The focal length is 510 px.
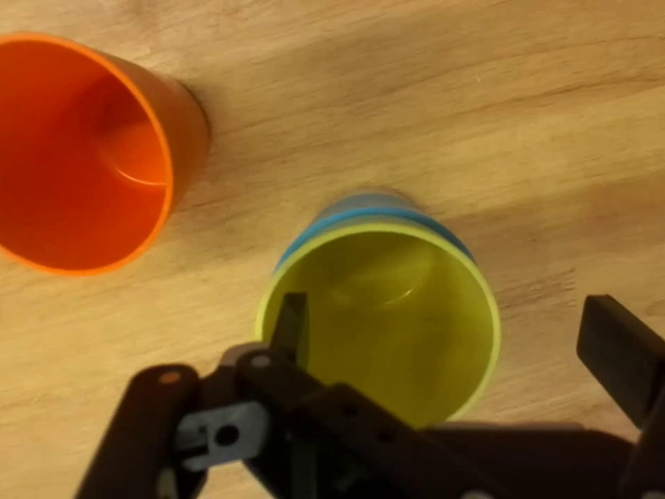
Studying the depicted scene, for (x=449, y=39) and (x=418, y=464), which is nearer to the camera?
(x=418, y=464)

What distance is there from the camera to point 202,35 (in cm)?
23.3

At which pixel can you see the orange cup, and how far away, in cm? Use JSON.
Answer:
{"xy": [61, 152], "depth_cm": 22.8}

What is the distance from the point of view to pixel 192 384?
0.107 metres

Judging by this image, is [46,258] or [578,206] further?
[578,206]

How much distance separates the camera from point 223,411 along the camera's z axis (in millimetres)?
111

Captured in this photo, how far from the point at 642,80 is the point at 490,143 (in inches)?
2.85

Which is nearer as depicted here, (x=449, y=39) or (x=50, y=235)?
(x=50, y=235)

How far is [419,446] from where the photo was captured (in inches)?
3.16

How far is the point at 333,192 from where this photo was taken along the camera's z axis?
0.254 meters

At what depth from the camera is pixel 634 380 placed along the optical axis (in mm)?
128

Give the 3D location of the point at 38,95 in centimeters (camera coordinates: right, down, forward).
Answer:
(-11.4, -6.0, 20.2)

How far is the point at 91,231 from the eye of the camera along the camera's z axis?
0.206 m

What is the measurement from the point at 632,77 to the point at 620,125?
0.021 m

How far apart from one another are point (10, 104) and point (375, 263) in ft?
0.553

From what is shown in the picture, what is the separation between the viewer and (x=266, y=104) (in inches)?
9.51

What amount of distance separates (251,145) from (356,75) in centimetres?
6.0

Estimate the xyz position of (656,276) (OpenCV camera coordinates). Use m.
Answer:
(0.168, 0.014, 0.260)
